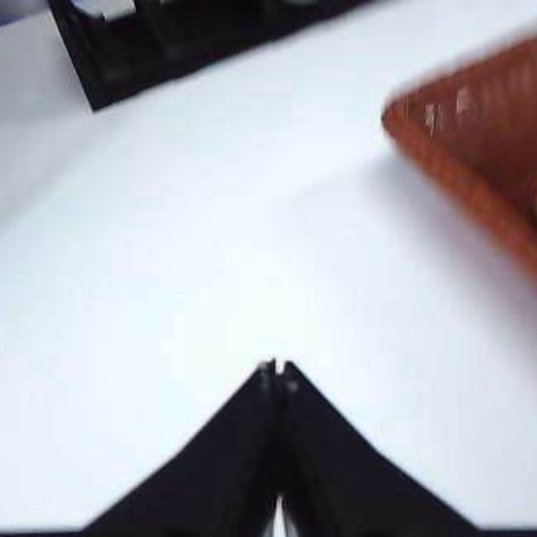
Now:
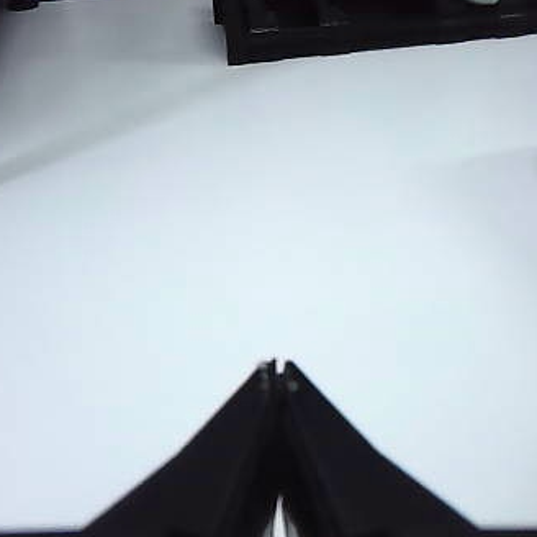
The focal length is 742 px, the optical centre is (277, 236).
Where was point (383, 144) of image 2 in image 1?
[235, 182]
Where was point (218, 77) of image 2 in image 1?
[87, 126]
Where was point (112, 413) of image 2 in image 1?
[57, 507]
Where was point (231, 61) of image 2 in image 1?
[94, 106]
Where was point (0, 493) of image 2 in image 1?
out of view
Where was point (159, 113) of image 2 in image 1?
[40, 185]
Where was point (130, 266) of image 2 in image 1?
[46, 364]
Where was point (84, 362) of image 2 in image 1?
[28, 467]
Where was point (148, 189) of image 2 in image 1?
[46, 277]
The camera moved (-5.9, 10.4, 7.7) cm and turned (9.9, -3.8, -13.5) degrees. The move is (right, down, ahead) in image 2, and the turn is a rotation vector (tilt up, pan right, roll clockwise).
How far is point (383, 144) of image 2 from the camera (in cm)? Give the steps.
Match in image 1: (235, 182)
Lens distortion: small
Without the rotation = (235, 182) rotated by (-9.9, 3.8, 13.5) degrees = (283, 307)
Disparity in y = 307 - 144 = 163 px
Pixels from centre = 307 - 236 = 71 px
Depth = (focal length * move down - pixels from centre * move ahead) / disparity = (742 * 10.4 - 71 * 7.7) / 163 = (7716.8 - 546.7) / 163 = 7170.1 / 163 = 44.0 cm
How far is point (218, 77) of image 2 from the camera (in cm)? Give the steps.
Match in image 1: (87, 126)
Lens distortion: small
Without the rotation = (87, 126) rotated by (-9.9, 3.8, 13.5) degrees = (156, 220)
Disparity in y = 220 - 77 = 143 px
Pixels from centre = 220 - 236 = -16 px
Depth = (focal length * move down - pixels from centre * move ahead) / disparity = (742 * 10.4 - (-16) * 7.7) / 143 = (7716.8 - (-123.2)) / 143 = 7840 / 143 = 54.8 cm
